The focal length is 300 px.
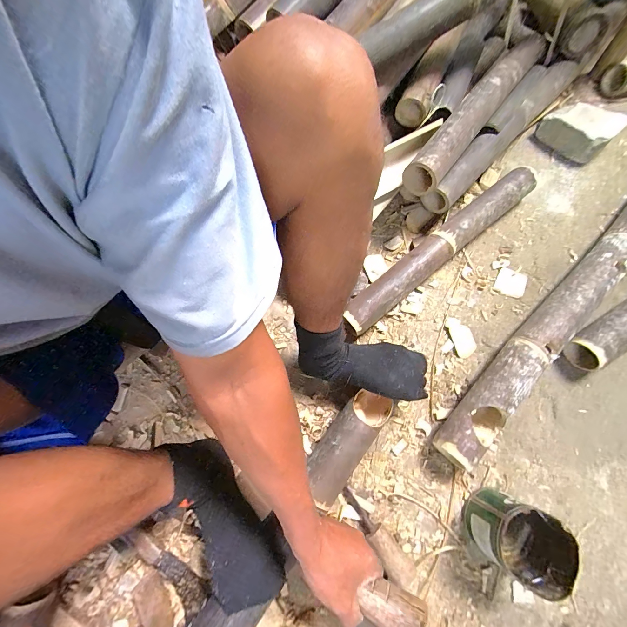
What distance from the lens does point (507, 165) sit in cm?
72.9

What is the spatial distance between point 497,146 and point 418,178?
0.769ft

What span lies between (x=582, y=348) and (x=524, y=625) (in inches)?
17.69

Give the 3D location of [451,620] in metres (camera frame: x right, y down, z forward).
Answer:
(0.214, 0.477, 0.462)

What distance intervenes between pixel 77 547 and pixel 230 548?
0.706ft

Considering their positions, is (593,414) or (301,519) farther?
(593,414)

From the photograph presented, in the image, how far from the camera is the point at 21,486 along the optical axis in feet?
0.704

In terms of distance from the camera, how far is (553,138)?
706 mm

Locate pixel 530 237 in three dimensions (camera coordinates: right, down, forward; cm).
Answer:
(48.2, -16.9, 66.1)

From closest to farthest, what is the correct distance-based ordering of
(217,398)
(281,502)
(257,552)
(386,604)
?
(217,398)
(281,502)
(386,604)
(257,552)

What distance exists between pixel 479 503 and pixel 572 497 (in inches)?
7.21

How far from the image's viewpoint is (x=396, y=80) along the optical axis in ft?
2.274

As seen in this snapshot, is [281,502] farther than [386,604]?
No

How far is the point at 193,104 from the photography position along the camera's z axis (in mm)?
126

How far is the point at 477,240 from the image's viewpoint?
665 millimetres

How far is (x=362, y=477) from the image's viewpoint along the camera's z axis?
52.4 cm

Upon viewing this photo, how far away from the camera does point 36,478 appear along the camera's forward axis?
227 mm

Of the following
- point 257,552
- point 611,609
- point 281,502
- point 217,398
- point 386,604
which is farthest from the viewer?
point 611,609

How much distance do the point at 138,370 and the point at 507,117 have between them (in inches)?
36.34

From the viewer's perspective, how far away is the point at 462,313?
24.20 inches

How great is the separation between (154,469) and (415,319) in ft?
1.654

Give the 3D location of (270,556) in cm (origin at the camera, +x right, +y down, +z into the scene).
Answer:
(-5.9, 32.7, 40.1)

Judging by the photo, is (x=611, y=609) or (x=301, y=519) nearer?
(x=301, y=519)
